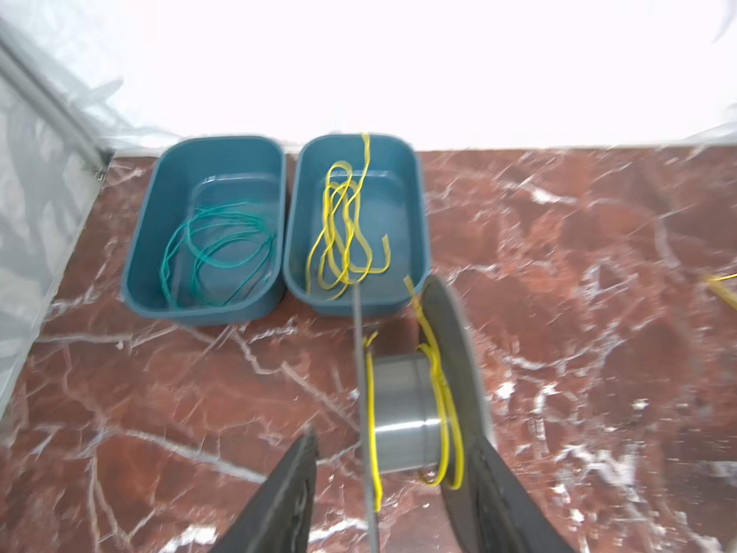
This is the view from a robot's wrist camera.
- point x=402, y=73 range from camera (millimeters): 455
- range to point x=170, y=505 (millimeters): 315
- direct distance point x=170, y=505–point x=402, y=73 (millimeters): 562
